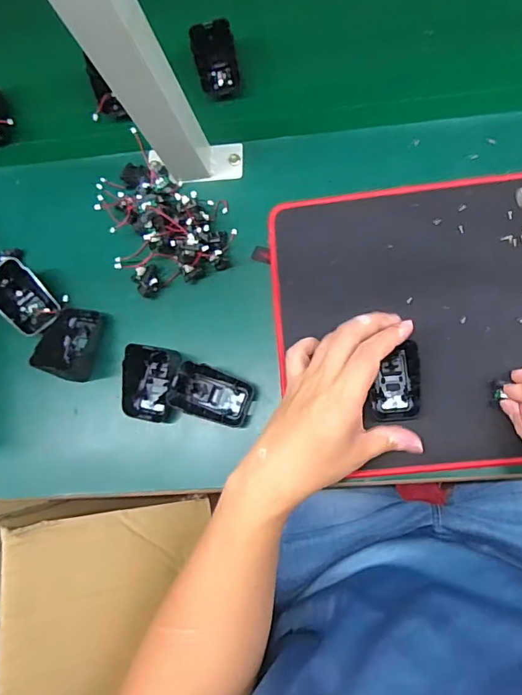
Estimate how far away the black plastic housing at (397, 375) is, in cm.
42.0
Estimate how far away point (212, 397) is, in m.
0.42
